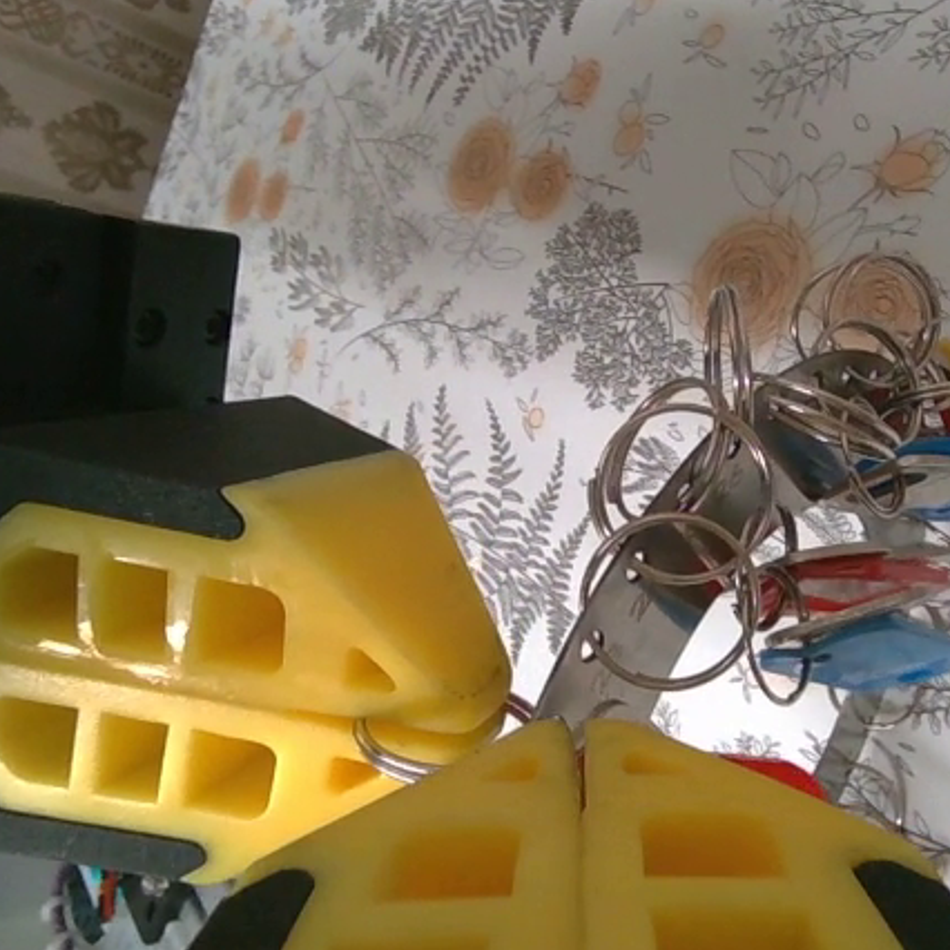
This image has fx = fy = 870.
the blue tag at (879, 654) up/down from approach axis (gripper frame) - 1.1 in down
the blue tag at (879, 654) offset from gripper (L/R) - 2.1 in to the right
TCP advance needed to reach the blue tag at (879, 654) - 2.0 in
